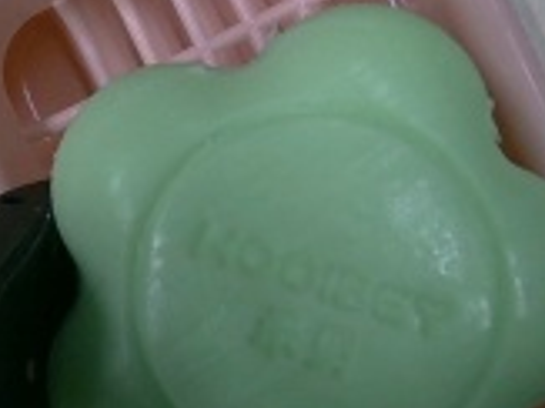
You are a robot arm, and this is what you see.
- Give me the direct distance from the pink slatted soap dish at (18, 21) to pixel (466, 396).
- approximately 85 mm
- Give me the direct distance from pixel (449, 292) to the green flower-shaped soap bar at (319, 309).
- approximately 12 mm
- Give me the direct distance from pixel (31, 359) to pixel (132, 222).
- approximately 19 mm
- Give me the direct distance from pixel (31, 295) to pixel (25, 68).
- approximately 52 mm
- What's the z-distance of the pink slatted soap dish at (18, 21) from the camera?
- approximately 111 mm
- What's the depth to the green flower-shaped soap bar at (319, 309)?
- approximately 70 mm
